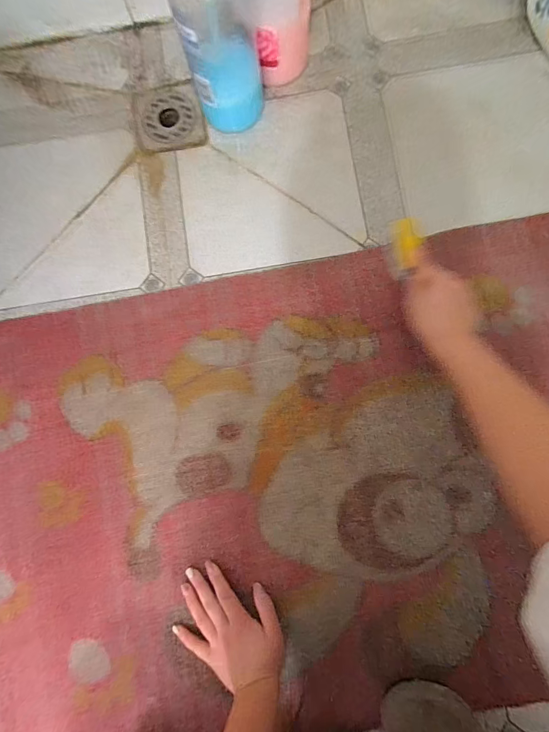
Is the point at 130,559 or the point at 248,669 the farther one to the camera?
the point at 130,559

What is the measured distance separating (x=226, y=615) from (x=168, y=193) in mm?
557

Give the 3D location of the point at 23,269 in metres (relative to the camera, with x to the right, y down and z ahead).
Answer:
(-0.356, -0.137, 0.483)

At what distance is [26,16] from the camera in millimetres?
508

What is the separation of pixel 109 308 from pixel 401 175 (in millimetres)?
446

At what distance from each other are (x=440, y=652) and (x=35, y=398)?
598mm

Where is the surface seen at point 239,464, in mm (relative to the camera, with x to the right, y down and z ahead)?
(-45, 127, 438)

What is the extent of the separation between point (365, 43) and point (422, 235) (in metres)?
0.30

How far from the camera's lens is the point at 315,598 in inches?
16.40

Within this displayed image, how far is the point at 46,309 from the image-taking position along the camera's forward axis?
18.93 inches

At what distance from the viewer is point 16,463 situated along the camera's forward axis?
1.480 ft

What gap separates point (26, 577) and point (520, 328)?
0.71 m

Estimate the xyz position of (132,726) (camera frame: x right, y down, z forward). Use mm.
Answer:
(-171, 435, 410)

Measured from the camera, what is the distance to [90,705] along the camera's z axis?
42.0 centimetres

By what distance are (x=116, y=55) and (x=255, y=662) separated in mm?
844

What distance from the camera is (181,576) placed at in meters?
0.42

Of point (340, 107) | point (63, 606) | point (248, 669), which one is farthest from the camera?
point (340, 107)

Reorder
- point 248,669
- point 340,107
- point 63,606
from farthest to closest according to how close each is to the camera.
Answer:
point 340,107 > point 63,606 > point 248,669

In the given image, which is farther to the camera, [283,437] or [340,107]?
[340,107]

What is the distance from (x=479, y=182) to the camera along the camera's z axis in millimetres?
464

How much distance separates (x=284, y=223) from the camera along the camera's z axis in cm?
46.9

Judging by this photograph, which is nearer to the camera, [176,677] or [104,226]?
[176,677]

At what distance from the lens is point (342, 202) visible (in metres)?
0.47
